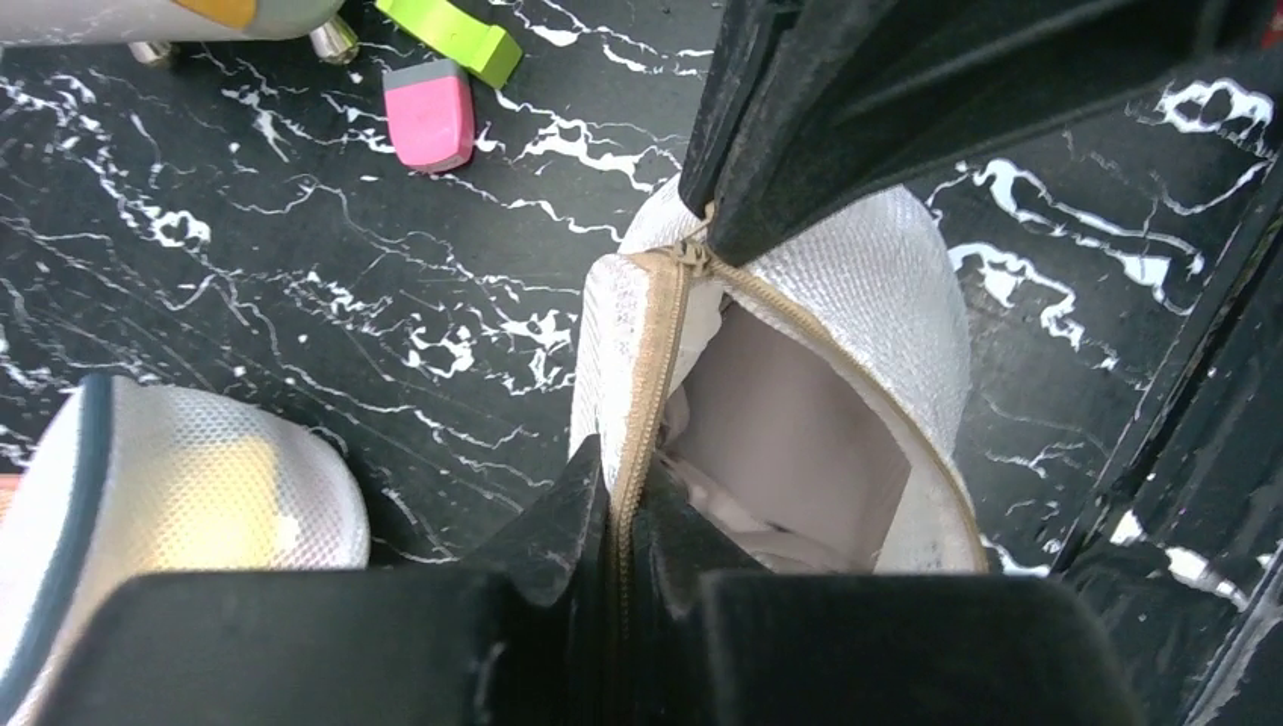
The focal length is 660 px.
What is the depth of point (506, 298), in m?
0.359
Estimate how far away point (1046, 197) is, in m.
0.304
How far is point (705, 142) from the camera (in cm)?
11.9
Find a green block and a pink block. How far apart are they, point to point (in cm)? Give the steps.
Green block: at (469, 41), depth ≈ 34.6 cm
Pink block: at (430, 105), depth ≈ 34.3 cm
Gap in the image plane ≈ 4.0 cm
Depth gap = 34.6 − 34.3 = 0.3 cm
Total distance = √(gap in the image plane² + depth gap²) = √(4.0² + 0.3²) = 4.0 cm
